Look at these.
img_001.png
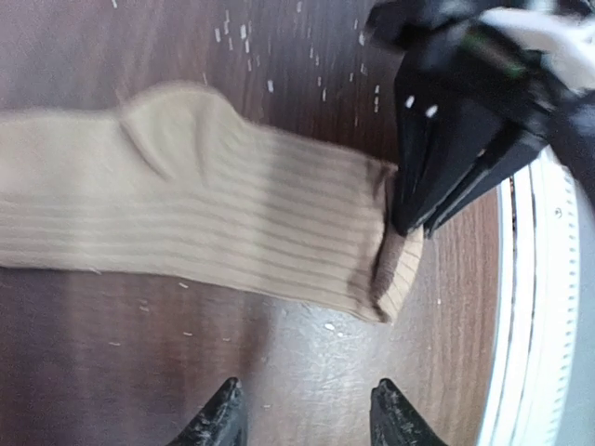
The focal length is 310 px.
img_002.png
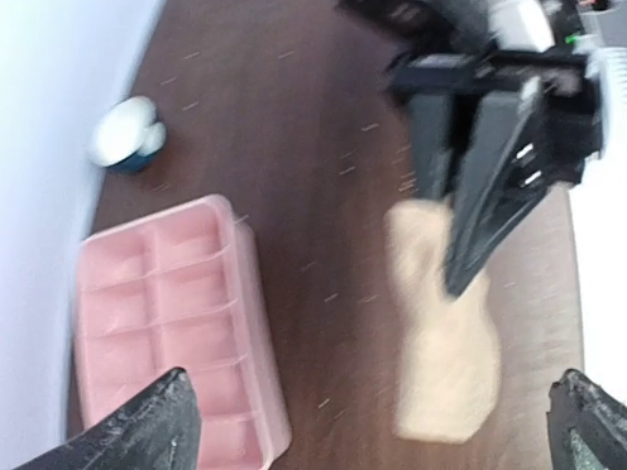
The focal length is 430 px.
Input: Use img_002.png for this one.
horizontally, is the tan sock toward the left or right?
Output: right
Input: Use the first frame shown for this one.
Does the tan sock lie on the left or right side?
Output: left
